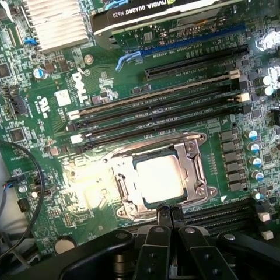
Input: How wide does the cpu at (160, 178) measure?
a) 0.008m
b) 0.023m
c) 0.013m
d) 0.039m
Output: d
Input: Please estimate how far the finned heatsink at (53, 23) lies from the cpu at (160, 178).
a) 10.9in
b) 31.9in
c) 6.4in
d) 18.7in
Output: c
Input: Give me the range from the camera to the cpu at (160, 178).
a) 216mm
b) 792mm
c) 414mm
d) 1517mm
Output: a
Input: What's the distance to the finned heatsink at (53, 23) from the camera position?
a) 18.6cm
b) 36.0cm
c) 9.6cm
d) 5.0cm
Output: a
